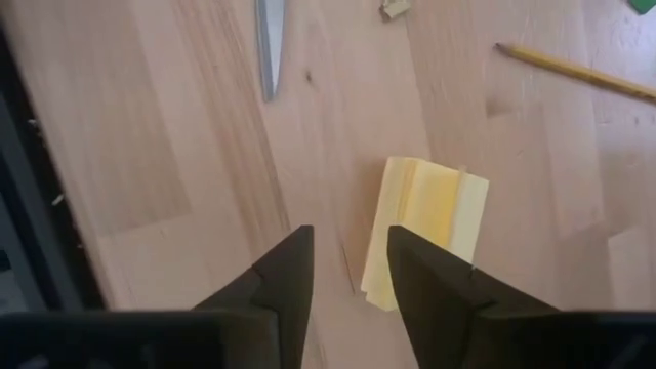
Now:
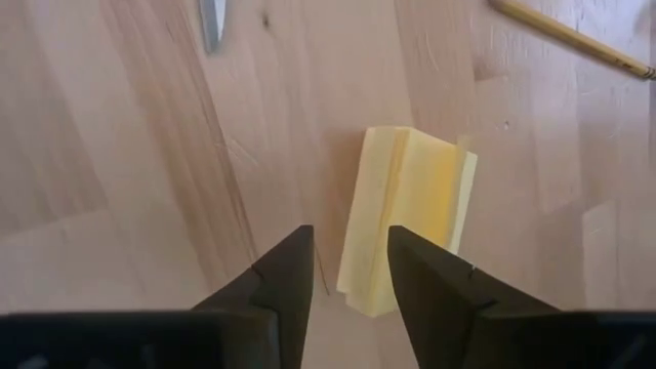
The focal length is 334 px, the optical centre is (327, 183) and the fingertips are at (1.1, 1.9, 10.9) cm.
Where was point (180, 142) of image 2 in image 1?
[243, 167]
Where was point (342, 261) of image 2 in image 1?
[366, 266]
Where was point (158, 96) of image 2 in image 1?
[228, 133]
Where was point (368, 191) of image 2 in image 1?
[388, 208]
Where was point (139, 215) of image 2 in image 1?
[212, 221]
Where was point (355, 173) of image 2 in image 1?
[377, 193]
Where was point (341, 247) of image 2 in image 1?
[366, 254]
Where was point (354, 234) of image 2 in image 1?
[375, 243]
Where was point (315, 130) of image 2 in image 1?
[346, 159]
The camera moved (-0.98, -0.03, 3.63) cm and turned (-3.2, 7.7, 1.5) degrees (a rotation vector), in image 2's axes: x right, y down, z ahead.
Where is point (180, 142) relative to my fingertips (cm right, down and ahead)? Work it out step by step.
Match in image 1: (243, 167)
Lens distortion: small
Corrected for the turn = (243, 167) rotated by (3.2, -7.7, -1.5) degrees = (192, 150)
Parallax in x = 192 − 180 = 12 px
Pixels from centre = 192 − 327 = -135 px
Depth = (focal length × move right − pixels from centre × move ahead) ÷ parallax = (334 × (-0.98) − (-135) × 3.63) ÷ 12 = (-327.32 − (-490.05)) ÷ 12 = 162.73 ÷ 12 = 13.6 cm
Right of the camera = (x − centre x) × depth ÷ focal length = (180 − 327) × 13.6 ÷ 334 = -6.0 cm
Down from the camera = (y − centre y) × depth ÷ focal length = (142 − 183) × 13.6 ÷ 334 = -1.7 cm
Offset = (right, down, depth) − fingertips = (-6.0, -1.7, 13.6) − (1.1, 1.9, 10.9) = (-7.1, -3.6, 2.7) cm
If I closed now, would that point be between the fingertips? no
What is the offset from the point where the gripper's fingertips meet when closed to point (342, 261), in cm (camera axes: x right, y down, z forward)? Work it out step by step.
Match in image 1: (366, 266)
Lens distortion: small
Corrected for the turn = (366, 266) rotated by (3.2, -7.7, -1.5) degrees = (323, 245)
Parallax in x = 323 − 342 = -19 px
Pixels from centre = 323 − 327 = -4 px
Depth = (focal length × move right − pixels from centre × move ahead) ÷ parallax = (334 × (-0.98) − (-4) × 3.63) ÷ (-19) = (-327.32 − (-14.52)) ÷ (-19) = -312.8 ÷ (-19) = 16.5 cm
Right of the camera = (x − centre x) × depth ÷ focal length = (342 − 327) × 16.5 ÷ 334 = 0.7 cm
Down from the camera = (y − centre y) × depth ÷ focal length = (261 − 183) × 16.5 ÷ 334 = 3.9 cm
Offset = (right, down, depth) − fingertips = (0.7, 3.9, 16.5) − (1.1, 1.9, 10.9) = (-0.4, 2.0, 5.6) cm
If I closed now, would that point be between the fingertips? no
